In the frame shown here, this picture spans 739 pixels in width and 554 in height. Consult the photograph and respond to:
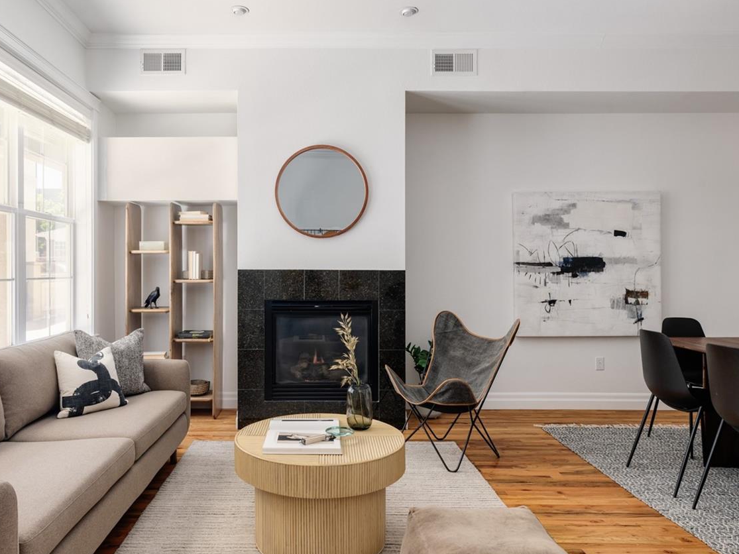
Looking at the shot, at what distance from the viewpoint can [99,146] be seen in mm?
4010

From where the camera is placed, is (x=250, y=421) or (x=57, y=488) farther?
(x=250, y=421)

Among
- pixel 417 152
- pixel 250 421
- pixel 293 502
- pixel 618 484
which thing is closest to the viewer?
pixel 293 502

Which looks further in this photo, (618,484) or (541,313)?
(541,313)

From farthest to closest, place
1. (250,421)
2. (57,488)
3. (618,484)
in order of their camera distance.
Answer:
(250,421) > (618,484) > (57,488)

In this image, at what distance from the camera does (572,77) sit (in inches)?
164

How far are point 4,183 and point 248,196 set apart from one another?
1587mm

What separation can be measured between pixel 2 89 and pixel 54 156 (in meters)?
0.76

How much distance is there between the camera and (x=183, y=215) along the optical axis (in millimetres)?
4132

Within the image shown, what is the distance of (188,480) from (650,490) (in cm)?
248

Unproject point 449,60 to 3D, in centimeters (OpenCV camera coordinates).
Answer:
(58, -162, 405)

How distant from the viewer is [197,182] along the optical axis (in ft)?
13.4

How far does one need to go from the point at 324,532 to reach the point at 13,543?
3.58ft

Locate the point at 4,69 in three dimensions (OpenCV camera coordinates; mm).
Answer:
(-2071, -1180, 2787)

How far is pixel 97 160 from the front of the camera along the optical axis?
399 centimetres

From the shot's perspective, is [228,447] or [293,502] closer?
[293,502]

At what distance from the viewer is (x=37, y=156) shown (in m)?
3.29

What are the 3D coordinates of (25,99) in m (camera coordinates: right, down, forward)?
(-2.13, -1.10, 3.06)

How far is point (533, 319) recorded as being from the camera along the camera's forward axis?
4.71 metres

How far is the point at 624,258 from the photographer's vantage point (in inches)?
188

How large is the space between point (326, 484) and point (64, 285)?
2.74 m

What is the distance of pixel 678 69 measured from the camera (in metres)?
4.27

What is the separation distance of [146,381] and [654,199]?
427cm
